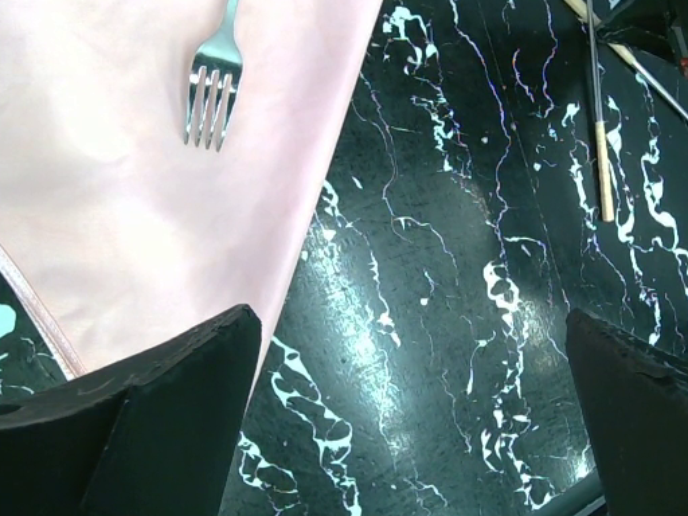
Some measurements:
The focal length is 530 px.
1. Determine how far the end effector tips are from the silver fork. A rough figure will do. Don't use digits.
nine inches
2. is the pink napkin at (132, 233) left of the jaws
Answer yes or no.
yes
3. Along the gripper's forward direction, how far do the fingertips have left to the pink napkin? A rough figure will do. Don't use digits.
five inches
